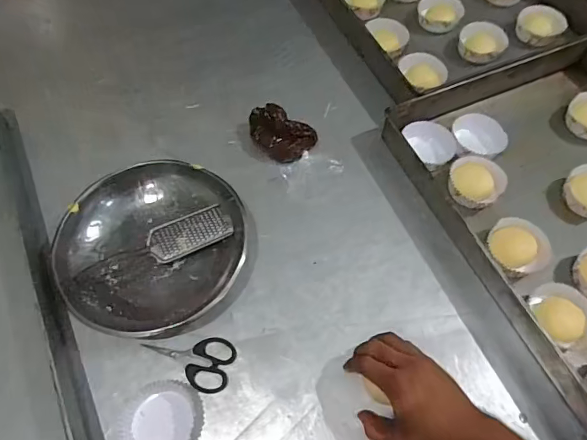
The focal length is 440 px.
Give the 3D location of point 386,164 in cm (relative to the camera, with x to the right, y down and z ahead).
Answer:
(14.0, -8.4, 65.7)

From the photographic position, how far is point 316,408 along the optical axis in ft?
1.670

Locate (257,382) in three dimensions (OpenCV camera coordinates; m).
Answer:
(-0.043, 0.195, 0.524)

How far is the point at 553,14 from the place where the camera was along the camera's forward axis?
741 mm

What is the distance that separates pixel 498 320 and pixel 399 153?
0.874 feet

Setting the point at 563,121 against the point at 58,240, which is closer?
the point at 58,240

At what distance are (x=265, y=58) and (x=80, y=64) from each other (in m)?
0.316

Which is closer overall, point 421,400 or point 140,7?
point 421,400

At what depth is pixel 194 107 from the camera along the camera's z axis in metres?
0.726

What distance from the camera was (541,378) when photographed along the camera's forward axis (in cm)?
52.3

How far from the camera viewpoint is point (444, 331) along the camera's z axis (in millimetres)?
550

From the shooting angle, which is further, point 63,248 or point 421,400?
point 63,248

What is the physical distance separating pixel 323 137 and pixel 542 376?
17.10 inches

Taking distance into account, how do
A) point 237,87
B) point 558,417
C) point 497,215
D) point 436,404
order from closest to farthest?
point 436,404 < point 558,417 < point 497,215 < point 237,87

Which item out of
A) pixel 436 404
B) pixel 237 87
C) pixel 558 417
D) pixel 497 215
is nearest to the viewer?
pixel 436 404

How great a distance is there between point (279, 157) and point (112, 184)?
0.240 m

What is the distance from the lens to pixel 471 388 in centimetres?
52.1

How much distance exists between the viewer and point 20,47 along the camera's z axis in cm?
74.0

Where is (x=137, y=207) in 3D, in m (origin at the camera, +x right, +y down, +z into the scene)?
(-0.220, -0.018, 0.615)

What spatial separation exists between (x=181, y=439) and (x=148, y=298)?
0.174 metres

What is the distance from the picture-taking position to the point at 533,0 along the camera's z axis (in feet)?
2.634

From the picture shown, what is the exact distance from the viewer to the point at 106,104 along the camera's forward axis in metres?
0.722

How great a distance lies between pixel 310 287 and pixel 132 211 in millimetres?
269
